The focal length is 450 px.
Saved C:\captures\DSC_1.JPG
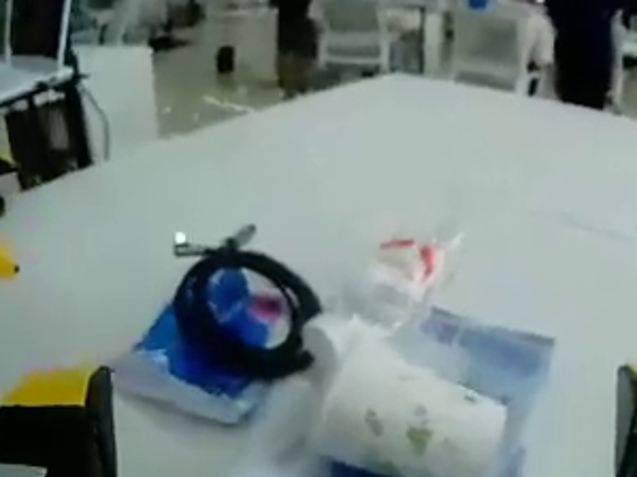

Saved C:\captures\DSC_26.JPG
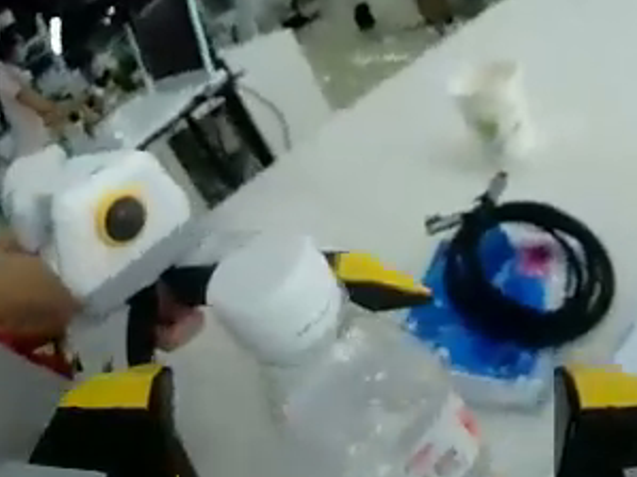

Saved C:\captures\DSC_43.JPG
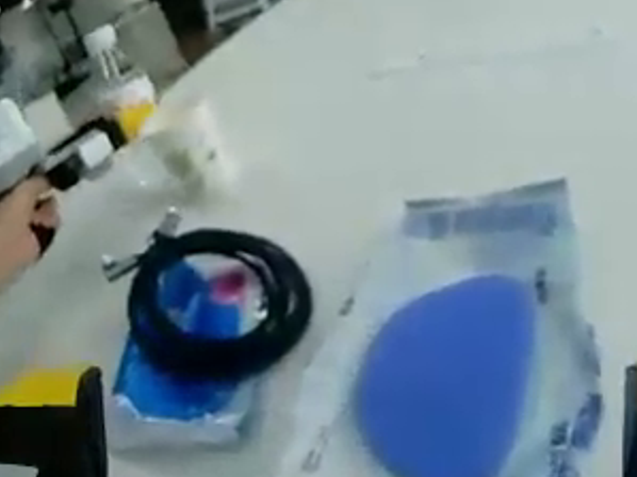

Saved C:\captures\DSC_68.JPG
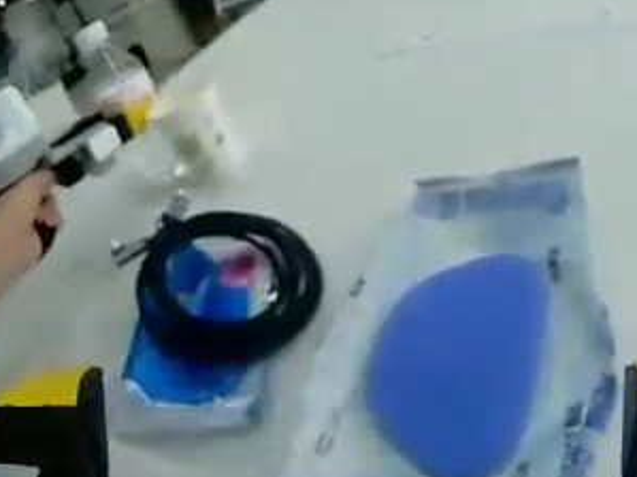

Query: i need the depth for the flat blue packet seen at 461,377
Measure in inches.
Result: Approx. 7.0 inches.
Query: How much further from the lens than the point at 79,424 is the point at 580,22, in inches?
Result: Approx. 10.6 inches.
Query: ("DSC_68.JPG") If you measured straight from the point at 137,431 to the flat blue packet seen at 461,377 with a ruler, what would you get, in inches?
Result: Approx. 7.1 inches.
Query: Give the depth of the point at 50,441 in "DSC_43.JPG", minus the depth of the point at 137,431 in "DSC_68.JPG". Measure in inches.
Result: -6.2 inches.
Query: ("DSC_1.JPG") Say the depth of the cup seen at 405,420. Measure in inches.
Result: Approx. 7.4 inches.
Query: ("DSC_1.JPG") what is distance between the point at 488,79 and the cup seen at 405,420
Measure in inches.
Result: Approx. 100.7 inches.
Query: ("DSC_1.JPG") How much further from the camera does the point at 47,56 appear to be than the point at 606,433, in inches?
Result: Approx. 15.6 inches.
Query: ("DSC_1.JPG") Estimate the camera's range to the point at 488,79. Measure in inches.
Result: Approx. 92.7 inches.
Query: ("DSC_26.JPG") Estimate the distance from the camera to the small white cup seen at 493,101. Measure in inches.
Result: Approx. 13.9 inches.
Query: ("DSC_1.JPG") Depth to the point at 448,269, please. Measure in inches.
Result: Approx. 15.7 inches.
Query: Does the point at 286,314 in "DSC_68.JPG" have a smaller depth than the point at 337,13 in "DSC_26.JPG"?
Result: Yes.
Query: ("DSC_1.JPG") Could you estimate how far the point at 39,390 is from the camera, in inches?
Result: Approx. 3.5 inches.
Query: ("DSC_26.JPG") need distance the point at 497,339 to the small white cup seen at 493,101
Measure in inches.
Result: Approx. 8.5 inches.
